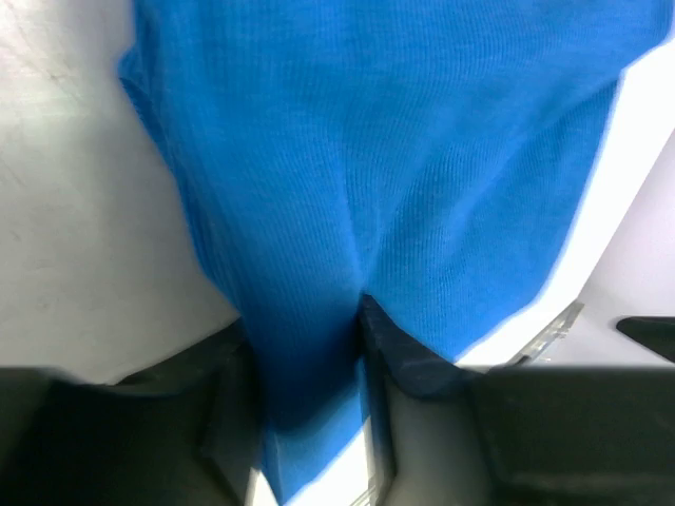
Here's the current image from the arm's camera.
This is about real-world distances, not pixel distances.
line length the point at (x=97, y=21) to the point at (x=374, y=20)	66 millimetres
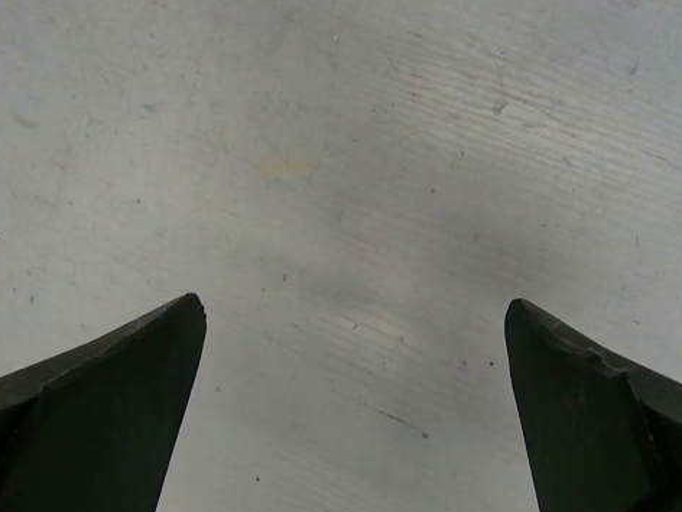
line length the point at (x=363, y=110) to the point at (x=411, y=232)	50 millimetres
